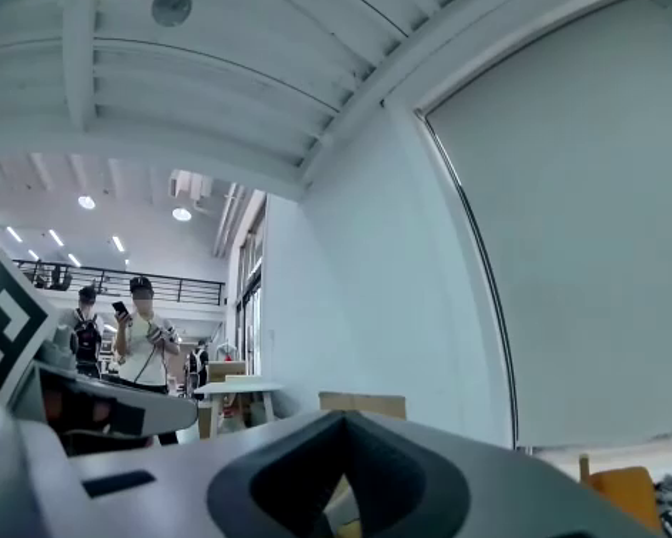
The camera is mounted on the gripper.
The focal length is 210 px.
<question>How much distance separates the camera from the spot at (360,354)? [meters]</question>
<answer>I'd estimate 1.019 m.</answer>
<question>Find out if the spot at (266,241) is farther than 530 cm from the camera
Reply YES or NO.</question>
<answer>NO</answer>
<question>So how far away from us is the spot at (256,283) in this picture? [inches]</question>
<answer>Roughly 166.2 in from the viewpoint.</answer>
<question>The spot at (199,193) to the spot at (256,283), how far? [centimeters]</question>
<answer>My estimate is 304.2 cm.</answer>
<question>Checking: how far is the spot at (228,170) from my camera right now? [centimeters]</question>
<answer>That's 161.9 cm.</answer>
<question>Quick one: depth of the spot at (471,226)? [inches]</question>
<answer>It's 33.6 in away.</answer>
